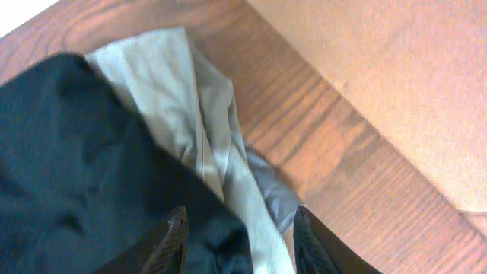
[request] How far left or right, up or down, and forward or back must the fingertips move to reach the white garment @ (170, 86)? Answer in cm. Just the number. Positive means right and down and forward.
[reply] (-6.3, -2.1, +14.1)
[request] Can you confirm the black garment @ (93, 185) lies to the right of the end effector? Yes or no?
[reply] no
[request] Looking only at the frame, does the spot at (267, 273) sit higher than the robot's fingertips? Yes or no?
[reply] no
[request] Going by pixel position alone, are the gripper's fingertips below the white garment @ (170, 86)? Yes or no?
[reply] yes
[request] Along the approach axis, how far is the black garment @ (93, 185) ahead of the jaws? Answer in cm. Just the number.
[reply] 8.1
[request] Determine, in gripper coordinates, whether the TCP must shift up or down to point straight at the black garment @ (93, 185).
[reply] down
